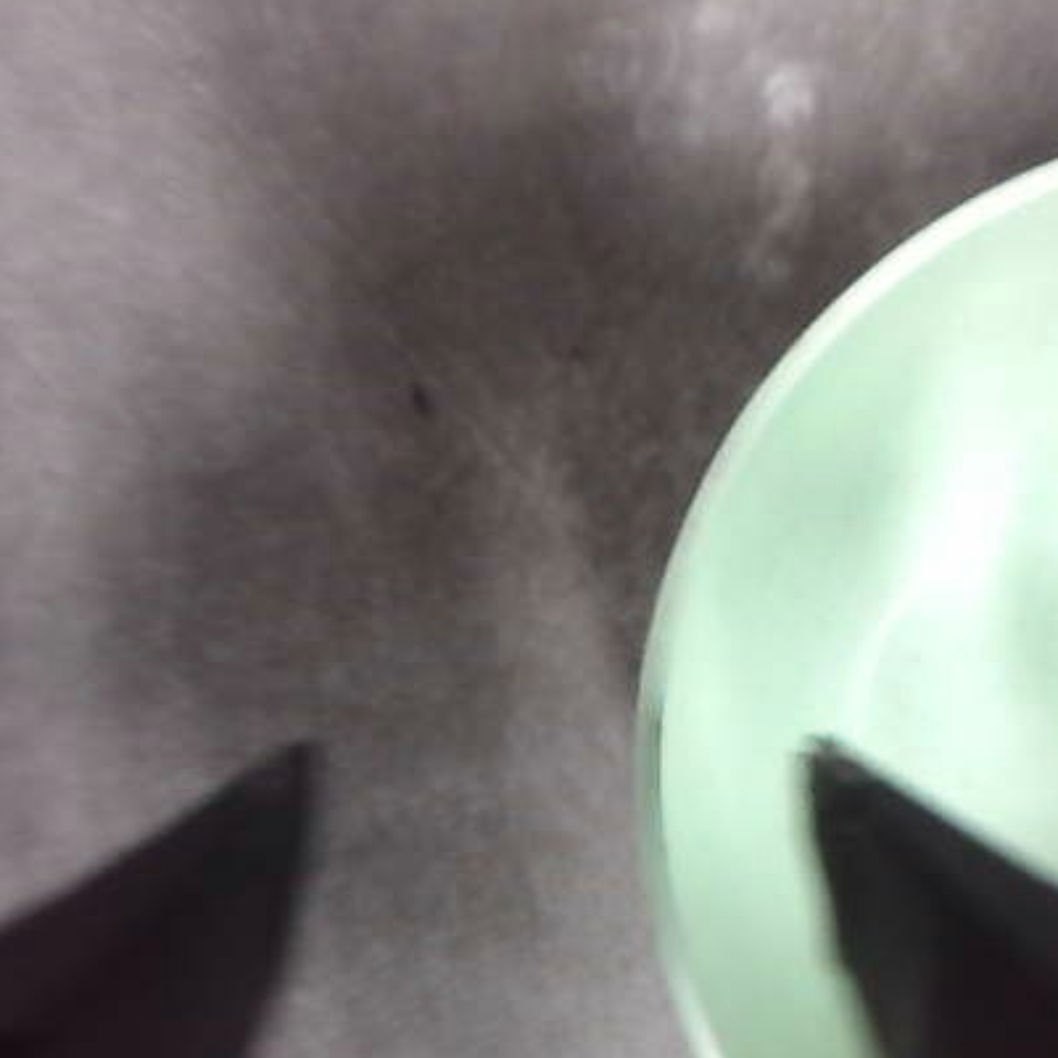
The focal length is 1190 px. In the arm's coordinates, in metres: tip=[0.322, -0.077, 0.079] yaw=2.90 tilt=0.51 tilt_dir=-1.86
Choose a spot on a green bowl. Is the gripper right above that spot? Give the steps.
Green bowl: at (1043, 589)
Where the gripper would land: (551, 759)
Offset right in the image ≈ 0.084 m
Offset up in the image ≈ 0.028 m
Image right, in the arm's axes = (cos(yaw), sin(yaw)) = (cos(2.90), sin(2.90)) = (-0.971, 0.239)
Image up, in the arm's axes = (-sin(yaw), cos(yaw)) = (-0.239, -0.971)
Move = offset right × image right + offset up × image up = 0.084 × (-0.971, 0.239) + 0.028 × (-0.239, -0.971) = (-0.088, -0.007) m
New position = tip + move = (0.322, -0.077) + (-0.088, -0.007) = (0.234, -0.084) m
Distance to move = √((-0.088)² + (-0.007)²) = 0.088 m
Lined up (within 0.02 m)? 0.088 ≥ 0.02, so no
